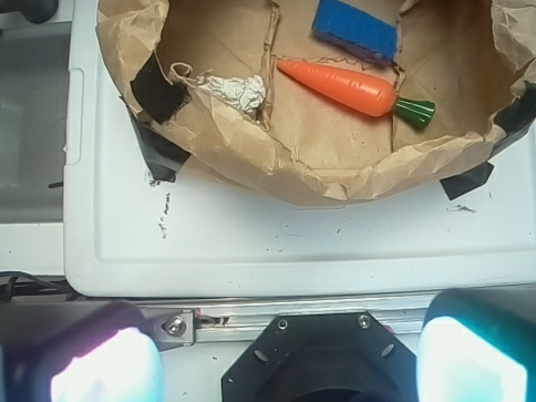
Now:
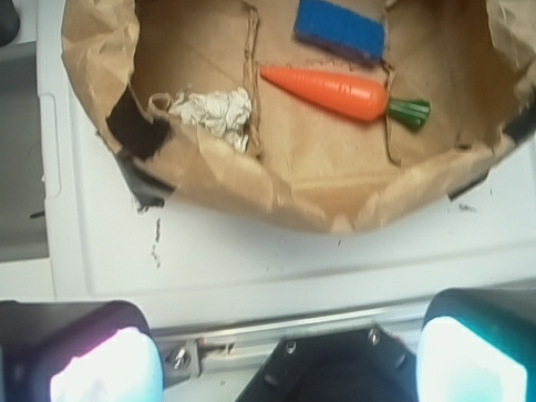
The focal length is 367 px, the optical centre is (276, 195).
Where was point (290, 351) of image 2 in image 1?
[282, 329]
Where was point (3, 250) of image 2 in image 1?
[20, 212]
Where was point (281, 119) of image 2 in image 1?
[293, 109]
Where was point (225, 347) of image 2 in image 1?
[220, 319]
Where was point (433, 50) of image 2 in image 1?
[443, 56]
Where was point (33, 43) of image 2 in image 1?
[69, 23]
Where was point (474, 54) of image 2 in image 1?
[481, 62]
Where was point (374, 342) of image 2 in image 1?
[364, 326]
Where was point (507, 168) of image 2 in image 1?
[507, 173]
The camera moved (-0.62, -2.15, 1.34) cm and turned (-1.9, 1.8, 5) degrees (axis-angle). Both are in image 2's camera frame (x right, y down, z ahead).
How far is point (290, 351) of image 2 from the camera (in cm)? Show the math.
In image 1: (282, 329)
Lens distortion: small
With the camera's turn undone = (282, 329) rotated by (1.9, -1.8, -5) degrees = (281, 315)
Disparity in y = 315 − 351 = -36 px
Pixels from centre = 315 − 195 = 120 px
Depth = (focal length × move down − pixels from centre × move ahead) ÷ disparity = (367 × (-2.15) − 120 × 1.34) ÷ (-36) = (-789.05 − 160.8) ÷ (-36) = -949.85 ÷ (-36) = 26.4 cm
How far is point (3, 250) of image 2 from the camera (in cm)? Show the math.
In image 1: (20, 212)
Lens distortion: too large to triangulate
Depth ≈ 29.6 cm
